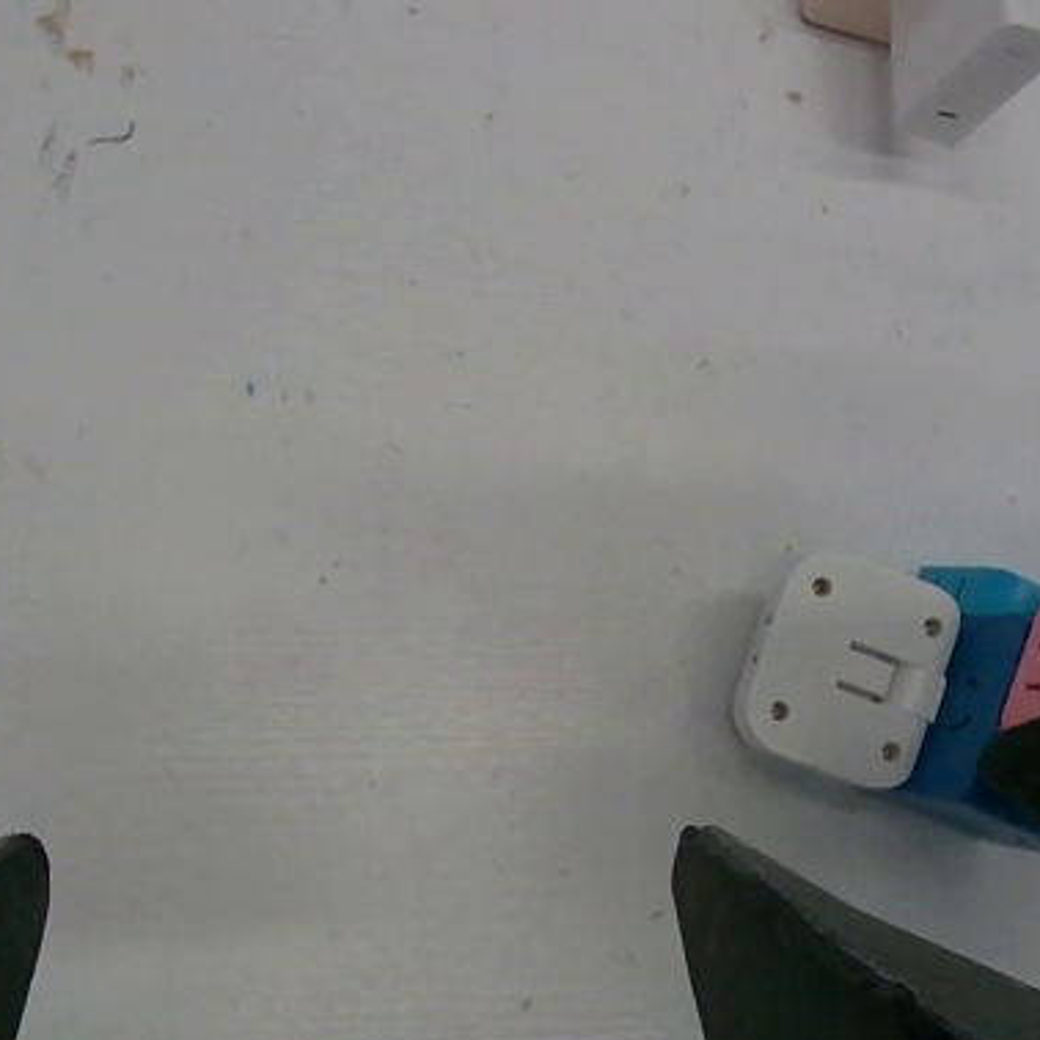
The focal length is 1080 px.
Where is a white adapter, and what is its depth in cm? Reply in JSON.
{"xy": [840, 686], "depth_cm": 32.3}
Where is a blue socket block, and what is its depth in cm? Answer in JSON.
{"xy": [1000, 603], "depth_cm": 31.6}
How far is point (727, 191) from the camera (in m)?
0.389
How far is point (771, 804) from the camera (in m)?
0.347
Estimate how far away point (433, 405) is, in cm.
34.1
